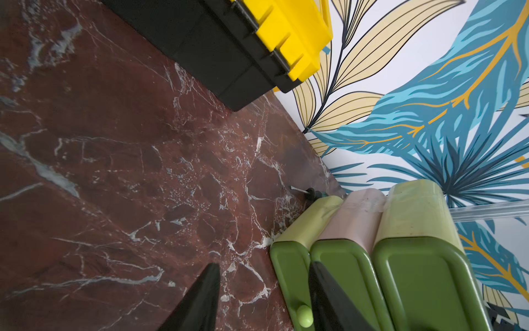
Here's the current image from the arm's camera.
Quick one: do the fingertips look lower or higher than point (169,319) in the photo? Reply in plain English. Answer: The fingertips are higher in the photo.
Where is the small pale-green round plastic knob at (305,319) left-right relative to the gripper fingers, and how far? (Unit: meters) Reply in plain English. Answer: The lateral shift required before the jaws line up with the small pale-green round plastic knob at (305,319) is 0.060 m to the right.
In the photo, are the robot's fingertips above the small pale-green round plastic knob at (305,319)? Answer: Yes.
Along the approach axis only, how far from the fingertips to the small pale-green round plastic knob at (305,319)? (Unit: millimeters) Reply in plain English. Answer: Projected onto the approach axis, the distance from the fingertips to the small pale-green round plastic knob at (305,319) comes to 80 mm.
